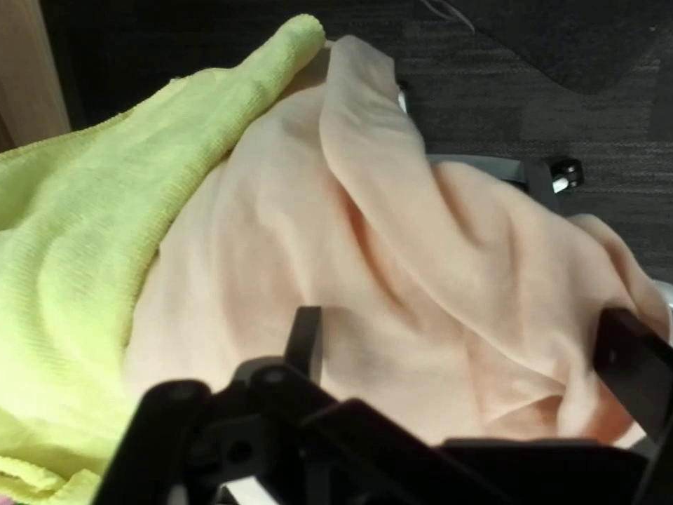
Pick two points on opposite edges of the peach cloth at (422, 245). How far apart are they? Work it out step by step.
Actual span: about 16.7 cm
Edges: (186, 205), (652, 285)
Span in pixels = sqrt((652 - 186)^2 + (285 - 205)^2) = 473 px
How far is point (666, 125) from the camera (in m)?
1.229
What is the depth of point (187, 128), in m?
0.275
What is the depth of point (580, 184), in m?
1.316
